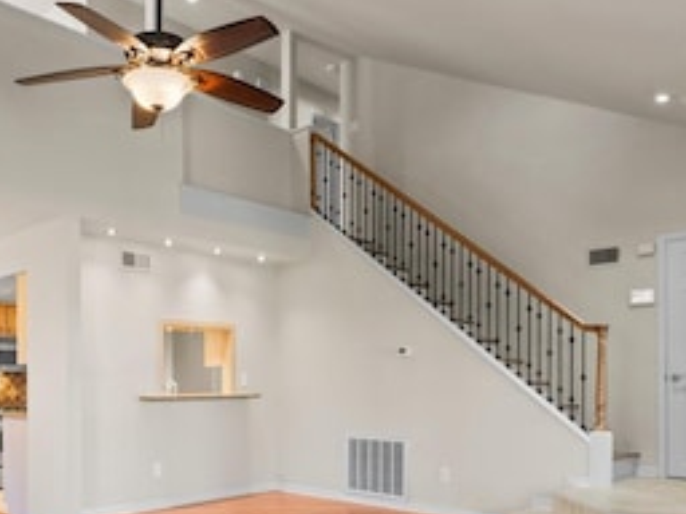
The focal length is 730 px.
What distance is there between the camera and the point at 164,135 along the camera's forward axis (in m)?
5.99

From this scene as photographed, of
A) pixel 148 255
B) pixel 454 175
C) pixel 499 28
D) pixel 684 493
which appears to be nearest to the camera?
pixel 499 28

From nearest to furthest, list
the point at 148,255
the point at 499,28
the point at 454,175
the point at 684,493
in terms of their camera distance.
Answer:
the point at 499,28, the point at 684,493, the point at 148,255, the point at 454,175

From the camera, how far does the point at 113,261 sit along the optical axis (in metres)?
6.35

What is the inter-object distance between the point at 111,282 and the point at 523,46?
12.1 feet

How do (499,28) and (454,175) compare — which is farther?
(454,175)

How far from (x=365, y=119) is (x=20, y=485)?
18.7 feet

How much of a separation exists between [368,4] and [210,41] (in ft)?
5.05

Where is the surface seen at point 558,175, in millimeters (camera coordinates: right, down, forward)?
(2027, -718, 7836)

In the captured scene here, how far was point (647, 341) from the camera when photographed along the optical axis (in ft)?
22.9

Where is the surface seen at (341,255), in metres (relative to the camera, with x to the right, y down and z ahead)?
(-0.07, 0.03, 7.52)

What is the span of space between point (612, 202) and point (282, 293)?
325cm

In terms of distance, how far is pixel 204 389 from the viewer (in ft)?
26.2

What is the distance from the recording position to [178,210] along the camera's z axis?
602 centimetres

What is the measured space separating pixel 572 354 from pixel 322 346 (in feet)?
7.68

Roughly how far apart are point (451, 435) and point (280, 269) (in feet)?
8.47

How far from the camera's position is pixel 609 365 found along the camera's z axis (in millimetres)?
7155

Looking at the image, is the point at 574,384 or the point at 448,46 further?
the point at 574,384

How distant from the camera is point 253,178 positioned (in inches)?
278

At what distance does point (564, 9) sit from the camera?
418 centimetres

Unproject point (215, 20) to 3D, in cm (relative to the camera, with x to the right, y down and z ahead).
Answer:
(-146, -251, 834)

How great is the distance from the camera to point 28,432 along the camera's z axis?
548 centimetres
